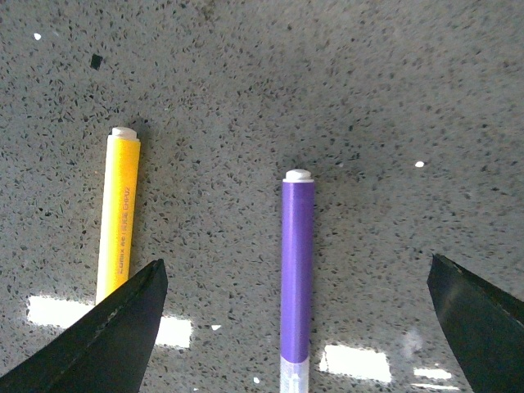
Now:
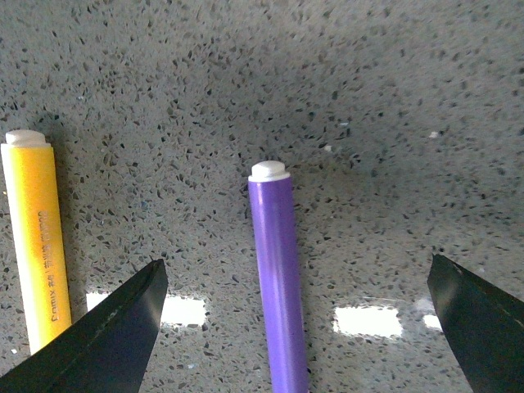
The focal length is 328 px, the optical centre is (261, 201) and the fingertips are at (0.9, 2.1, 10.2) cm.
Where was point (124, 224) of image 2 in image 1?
[181, 206]
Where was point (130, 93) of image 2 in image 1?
[203, 110]
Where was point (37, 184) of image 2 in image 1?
[125, 166]
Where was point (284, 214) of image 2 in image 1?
[307, 208]
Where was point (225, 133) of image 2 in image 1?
[268, 146]
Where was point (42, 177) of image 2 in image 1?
[129, 162]
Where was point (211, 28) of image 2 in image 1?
[268, 71]
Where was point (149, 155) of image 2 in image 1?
[209, 156]
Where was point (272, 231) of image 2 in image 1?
[297, 220]
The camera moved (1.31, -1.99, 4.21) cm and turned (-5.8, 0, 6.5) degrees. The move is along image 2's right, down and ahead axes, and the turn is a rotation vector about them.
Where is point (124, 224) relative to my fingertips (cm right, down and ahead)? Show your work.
Match in image 1: (181, 206)
Lens distortion: small
Without the rotation = (181, 206) rotated by (5.8, 0, -6.5) degrees = (180, 182)
Disparity in x = 180 - 124 = 56 px
Pixels from centre = 180 - 261 = -81 px
Depth = (focal length * move right - pixels from centre * move ahead) / disparity = (328 * 1.31 - (-81) * 4.21) / 56 = (429.68 - (-341.01)) / 56 = 770.69 / 56 = 13.8 cm
Right of the camera = (x - centre x) * depth / focal length = (124 - 261) * 13.8 / 328 = -5.8 cm
Down from the camera = (y - centre y) * depth / focal length = (224 - 201) * 13.8 / 328 = 1.0 cm
Offset = (right, down, depth) - fingertips = (-5.8, 1.0, 13.8) - (0.9, 2.1, 10.2) = (-6.7, -1.1, 3.6) cm
Is that point where the fingertips would close? no
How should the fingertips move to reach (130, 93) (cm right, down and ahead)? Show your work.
Match in image 1: (203, 110)
Lens distortion: small
Without the rotation = (203, 110) rotated by (5.8, 0, -6.5) degrees = (189, 81)
Disparity in x = 189 - 130 = 59 px
Pixels from centre = 189 - 261 = -72 px
Depth = (focal length * move right - pixels from centre * move ahead) / disparity = (328 * 1.31 - (-72) * 4.21) / 59 = (429.68 - (-303.12)) / 59 = 732.8 / 59 = 12.4 cm
Right of the camera = (x - centre x) * depth / focal length = (130 - 261) * 12.4 / 328 = -5.0 cm
Down from the camera = (y - centre y) * depth / focal length = (93 - 201) * 12.4 / 328 = -4.1 cm
Offset = (right, down, depth) - fingertips = (-5.0, -4.1, 12.4) - (0.9, 2.1, 10.2) = (-5.9, -6.2, 2.2) cm
Is that point where the fingertips would close? no
